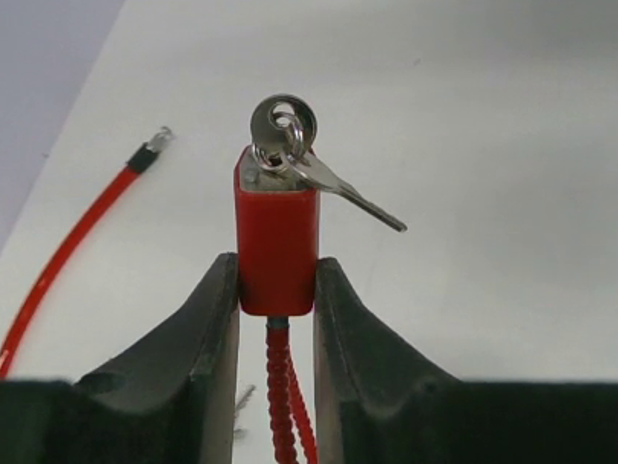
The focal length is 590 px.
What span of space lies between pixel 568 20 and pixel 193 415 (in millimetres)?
337

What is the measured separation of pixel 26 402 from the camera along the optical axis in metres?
0.033

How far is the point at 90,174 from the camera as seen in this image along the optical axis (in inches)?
22.47

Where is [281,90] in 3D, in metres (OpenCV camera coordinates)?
(-0.021, -0.108, 0.448)

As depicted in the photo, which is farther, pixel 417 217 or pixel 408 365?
pixel 417 217

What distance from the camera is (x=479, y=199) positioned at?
0.314m

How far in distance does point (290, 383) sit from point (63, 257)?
1.416ft

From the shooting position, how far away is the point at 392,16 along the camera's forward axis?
0.409 meters

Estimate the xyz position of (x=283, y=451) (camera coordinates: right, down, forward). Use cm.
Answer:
(-0.6, 5.2, 14.6)

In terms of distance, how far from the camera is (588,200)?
0.919 ft

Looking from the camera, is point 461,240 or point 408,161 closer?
point 461,240

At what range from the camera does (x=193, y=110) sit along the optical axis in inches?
20.07

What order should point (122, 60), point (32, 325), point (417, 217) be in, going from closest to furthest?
point (417, 217), point (32, 325), point (122, 60)

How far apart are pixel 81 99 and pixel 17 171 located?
0.106 m

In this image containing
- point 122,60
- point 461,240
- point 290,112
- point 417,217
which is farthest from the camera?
point 122,60

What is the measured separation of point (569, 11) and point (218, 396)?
328 millimetres

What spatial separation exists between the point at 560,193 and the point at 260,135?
0.693ft

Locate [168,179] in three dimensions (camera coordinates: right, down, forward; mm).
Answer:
(-117, -44, 488)

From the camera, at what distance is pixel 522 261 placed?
28.8 centimetres

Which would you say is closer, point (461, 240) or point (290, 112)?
point (290, 112)

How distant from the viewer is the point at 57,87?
64.9 centimetres

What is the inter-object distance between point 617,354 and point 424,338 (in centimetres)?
8.7

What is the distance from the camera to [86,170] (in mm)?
580
